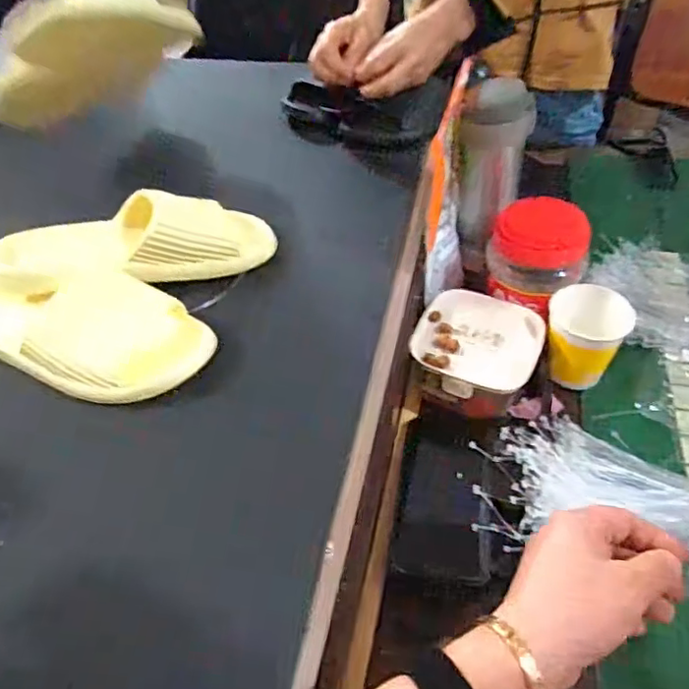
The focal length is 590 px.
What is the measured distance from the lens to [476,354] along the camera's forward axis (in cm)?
54.2

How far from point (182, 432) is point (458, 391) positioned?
0.786 feet

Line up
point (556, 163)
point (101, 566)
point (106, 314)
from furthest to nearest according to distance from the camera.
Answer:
1. point (556, 163)
2. point (106, 314)
3. point (101, 566)

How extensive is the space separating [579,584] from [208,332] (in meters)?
0.329

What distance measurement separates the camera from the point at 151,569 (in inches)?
16.59

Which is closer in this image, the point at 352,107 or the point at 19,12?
the point at 19,12

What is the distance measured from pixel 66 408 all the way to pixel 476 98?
1.499 feet

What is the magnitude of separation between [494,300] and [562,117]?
0.433 m

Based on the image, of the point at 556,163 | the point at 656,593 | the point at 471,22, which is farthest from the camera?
the point at 556,163

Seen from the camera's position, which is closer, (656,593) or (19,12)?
(656,593)

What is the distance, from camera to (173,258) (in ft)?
1.749

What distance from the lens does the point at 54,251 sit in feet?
1.736

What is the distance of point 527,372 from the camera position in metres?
0.524

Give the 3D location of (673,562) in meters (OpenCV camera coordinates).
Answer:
(0.184, 0.122, 0.332)

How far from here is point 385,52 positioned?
68.5cm

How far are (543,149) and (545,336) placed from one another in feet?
1.337

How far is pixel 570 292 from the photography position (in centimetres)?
54.9

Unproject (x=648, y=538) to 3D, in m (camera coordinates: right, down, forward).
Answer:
(0.179, 0.114, 0.349)

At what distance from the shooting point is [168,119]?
0.944 m

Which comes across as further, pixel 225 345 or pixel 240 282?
pixel 240 282

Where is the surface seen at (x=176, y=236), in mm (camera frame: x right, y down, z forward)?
(-150, -97, 531)

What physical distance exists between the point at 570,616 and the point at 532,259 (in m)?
0.359

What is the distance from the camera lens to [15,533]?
413 millimetres
